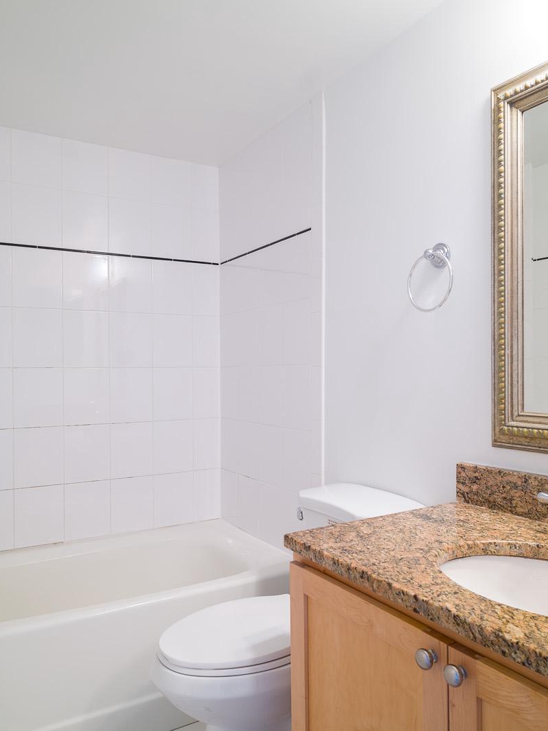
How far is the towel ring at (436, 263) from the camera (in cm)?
150.3
